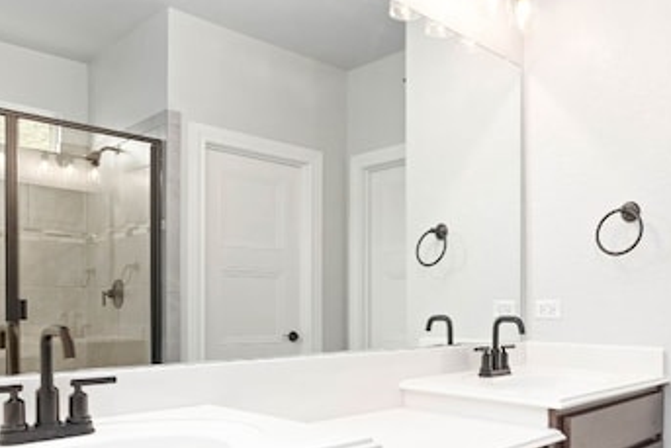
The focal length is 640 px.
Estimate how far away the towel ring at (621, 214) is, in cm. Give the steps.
Edges: (622, 203), (622, 256)
True size: about 17.8 cm
Apparent size = 256 - 203 = 53 px
Distance from the camera = focal length * true size / apparent size = 640 * 17.8 / 53 = 214.9 cm
